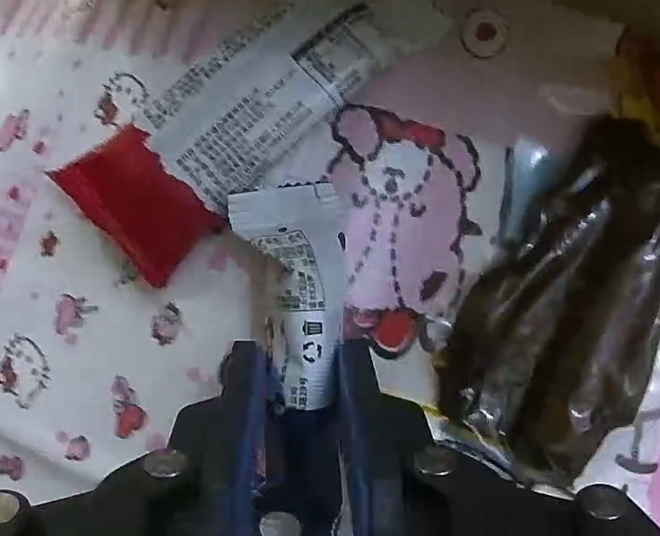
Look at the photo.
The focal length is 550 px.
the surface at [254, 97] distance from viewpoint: 12.9cm
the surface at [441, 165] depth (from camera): 13.8cm
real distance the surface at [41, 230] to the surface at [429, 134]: 11.1cm
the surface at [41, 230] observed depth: 14.2cm
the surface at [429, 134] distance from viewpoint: 13.9cm
